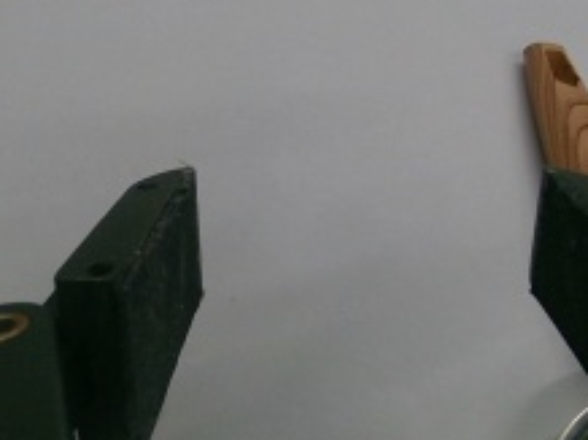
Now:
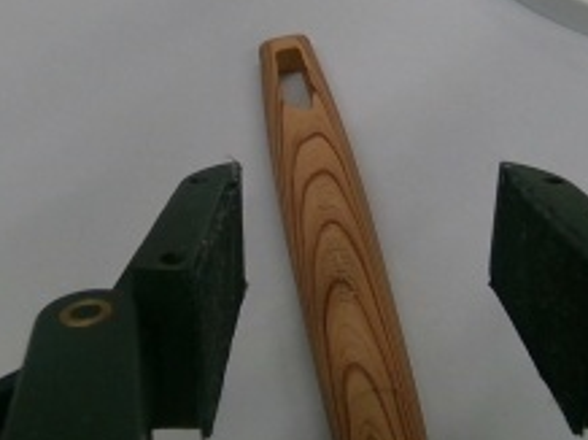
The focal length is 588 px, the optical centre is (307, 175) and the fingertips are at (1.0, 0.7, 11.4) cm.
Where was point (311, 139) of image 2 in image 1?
[580, 104]
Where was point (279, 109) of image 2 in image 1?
[550, 82]
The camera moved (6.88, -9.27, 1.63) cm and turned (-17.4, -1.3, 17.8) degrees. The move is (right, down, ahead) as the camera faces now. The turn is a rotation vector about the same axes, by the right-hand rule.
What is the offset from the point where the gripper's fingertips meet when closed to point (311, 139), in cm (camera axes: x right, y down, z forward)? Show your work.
In image 1: (580, 104)
Lens distortion: small
Without the rotation = (580, 104) rotated by (17.4, 1.3, -17.8) degrees = (559, -186)
Disparity in y = -186 - 139 = -325 px
Pixels from centre = -186 - 175 = -361 px
Depth = (focal length · move down - pixels from centre · move ahead) / disparity = (588 · (-9.27) - (-361) · 1.63) / (-325) = (-5450.76 - (-588.43)) / (-325) = -4862.33 / (-325) = 15.0 cm
Right of the camera = (x - centre x) · depth / focal length = (311 - 307) · 15.0 / 588 = 0.1 cm
Down from the camera = (y - centre y) · depth / focal length = (139 - 175) · 15.0 / 588 = -0.9 cm
Offset = (right, down, depth) - fingertips = (0.1, -0.9, 15.0) - (1.0, 0.7, 11.4) = (-0.9, -1.6, 3.6) cm
Would the fingertips close on that exact spot? no
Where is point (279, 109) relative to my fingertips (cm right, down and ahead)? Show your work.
In image 1: (550, 82)
Lens distortion: small
Without the rotation = (550, 82) rotated by (17.4, 1.3, -17.8) degrees = (521, -202)
Disparity in y = -202 - 109 = -311 px
Pixels from centre = -202 - 175 = -377 px
Depth = (focal length · move down - pixels from centre · move ahead) / disparity = (588 · (-9.27) - (-377) · 1.63) / (-311) = (-5450.76 - (-614.51)) / (-311) = -4836.25 / (-311) = 15.6 cm
Right of the camera = (x - centre x) · depth / focal length = (279 - 307) · 15.6 / 588 = -0.7 cm
Down from the camera = (y - centre y) · depth / focal length = (109 - 175) · 15.6 / 588 = -1.8 cm
Offset = (right, down, depth) - fingertips = (-0.7, -1.8, 15.6) - (1.0, 0.7, 11.4) = (-1.7, -2.5, 4.2) cm
Would the fingertips close on that exact spot? no
